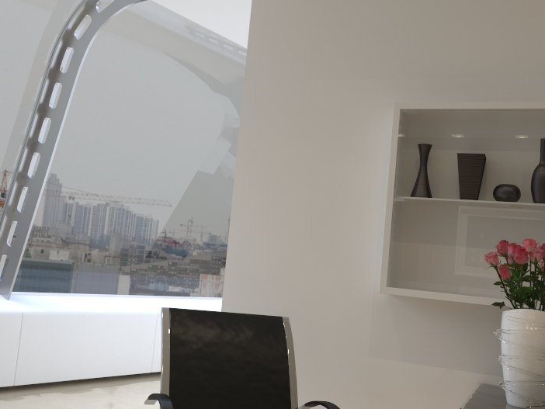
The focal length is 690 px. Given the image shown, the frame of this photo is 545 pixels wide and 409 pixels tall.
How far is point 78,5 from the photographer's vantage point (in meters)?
5.31

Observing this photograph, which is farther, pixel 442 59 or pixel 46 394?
pixel 46 394

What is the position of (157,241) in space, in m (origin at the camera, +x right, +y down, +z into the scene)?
(-1.19, 0.39, 7.08)

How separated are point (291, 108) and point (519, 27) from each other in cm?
119

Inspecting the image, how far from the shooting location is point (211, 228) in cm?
770

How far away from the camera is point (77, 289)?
643cm

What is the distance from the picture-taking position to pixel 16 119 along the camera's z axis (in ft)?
17.6

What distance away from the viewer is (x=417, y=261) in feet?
10.7

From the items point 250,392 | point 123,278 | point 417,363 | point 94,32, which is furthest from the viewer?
point 123,278

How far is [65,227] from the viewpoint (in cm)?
609

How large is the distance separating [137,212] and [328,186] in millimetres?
3507

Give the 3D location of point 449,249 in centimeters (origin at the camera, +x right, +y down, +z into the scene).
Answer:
(81, 21, 321)

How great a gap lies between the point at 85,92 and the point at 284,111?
105 inches

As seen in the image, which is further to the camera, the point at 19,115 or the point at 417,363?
the point at 19,115

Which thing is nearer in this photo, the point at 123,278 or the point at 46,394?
the point at 46,394

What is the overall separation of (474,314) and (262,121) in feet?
4.88

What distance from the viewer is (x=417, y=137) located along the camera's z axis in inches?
131

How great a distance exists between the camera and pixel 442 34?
11.5 feet

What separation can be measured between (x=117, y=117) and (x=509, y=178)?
395 centimetres

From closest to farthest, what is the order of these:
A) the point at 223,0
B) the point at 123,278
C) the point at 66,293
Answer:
the point at 223,0, the point at 66,293, the point at 123,278

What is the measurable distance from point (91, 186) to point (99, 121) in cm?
61

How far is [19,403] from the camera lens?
4969 millimetres

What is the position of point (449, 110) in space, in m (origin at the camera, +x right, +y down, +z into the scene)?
(0.83, -0.44, 3.28)
